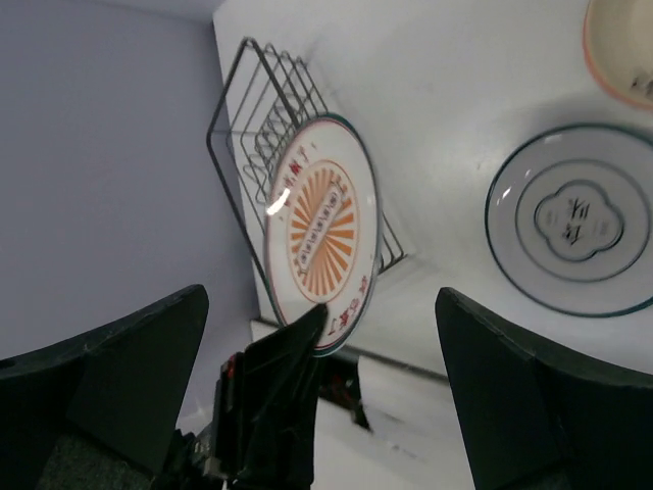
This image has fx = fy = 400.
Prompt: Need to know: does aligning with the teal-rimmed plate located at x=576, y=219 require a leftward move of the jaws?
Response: nope

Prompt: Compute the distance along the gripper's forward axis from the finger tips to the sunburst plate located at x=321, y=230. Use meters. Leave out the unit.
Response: 0.119

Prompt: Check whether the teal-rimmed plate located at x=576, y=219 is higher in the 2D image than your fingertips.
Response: yep

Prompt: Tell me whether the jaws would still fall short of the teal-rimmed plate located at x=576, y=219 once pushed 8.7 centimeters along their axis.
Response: yep

